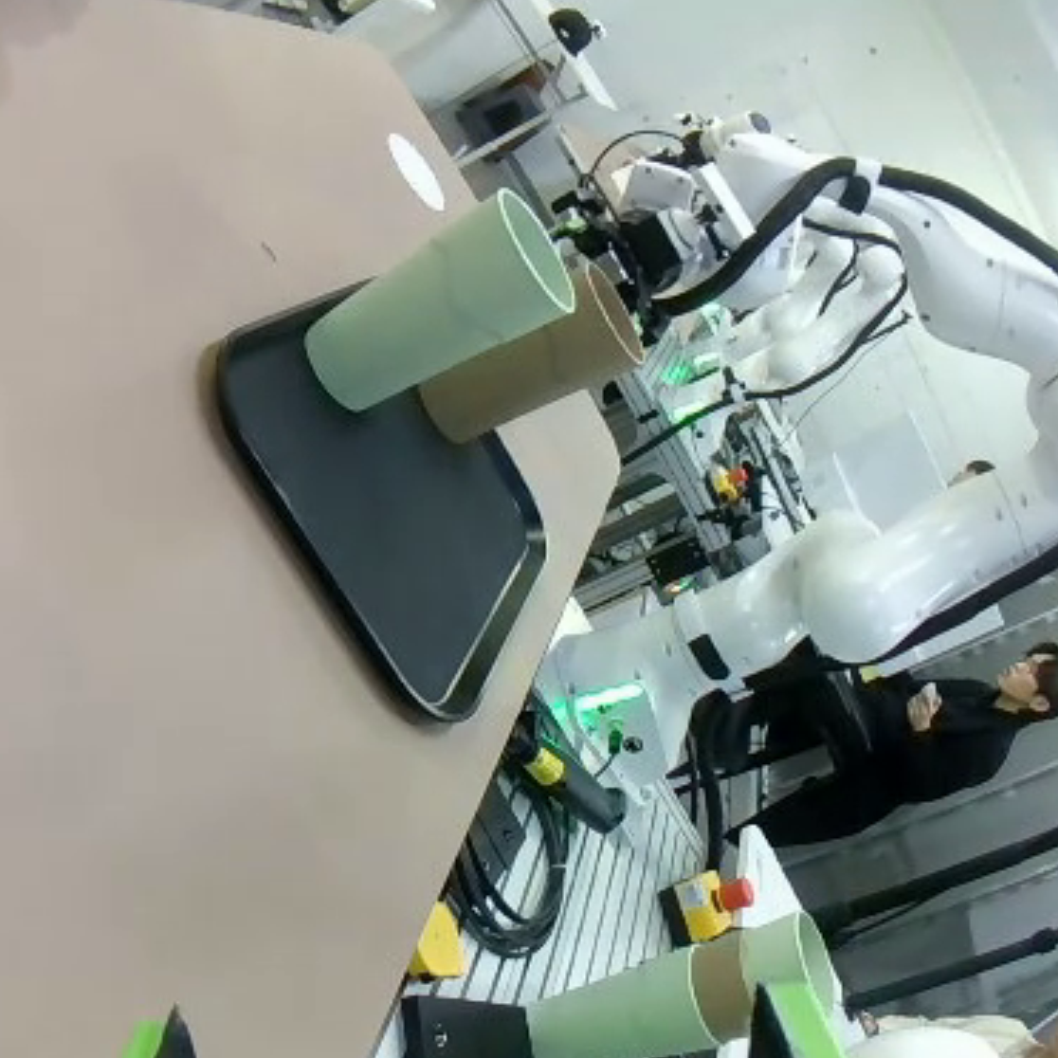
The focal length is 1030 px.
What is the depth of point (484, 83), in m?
4.14
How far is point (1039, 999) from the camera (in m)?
2.96
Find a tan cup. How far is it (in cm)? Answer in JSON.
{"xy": [584, 351], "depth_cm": 70.3}
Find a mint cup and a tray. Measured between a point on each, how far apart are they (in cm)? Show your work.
Mint cup: pixel (487, 280), depth: about 55.5 cm
Tray: pixel (419, 536), depth: about 67.7 cm
Offset across the image: about 14.0 cm
Depth offset = 67.7 - 55.5 = 12.2 cm
Distance = sqrt(offset across the image^2 + depth offset^2) = sqrt(14.0^2 + 12.2^2) = 18.6 cm
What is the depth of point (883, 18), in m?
4.13
